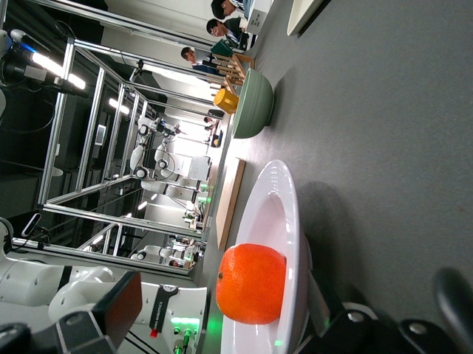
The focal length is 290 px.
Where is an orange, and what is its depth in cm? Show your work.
Position in the image: (252, 271)
Edge pixels: (245, 323), (255, 244)
Size in the image = √((255 - 245)² + (323 - 244)²) = 80 px
Physical size ≈ 6.8 cm
Depth = focal length × physical size / size in the image = 290 × 6.8 / 80 = 24.6 cm
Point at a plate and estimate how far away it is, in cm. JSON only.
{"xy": [270, 219], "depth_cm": 30.2}
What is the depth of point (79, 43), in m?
1.92
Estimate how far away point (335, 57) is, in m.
0.27
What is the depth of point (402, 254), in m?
0.13
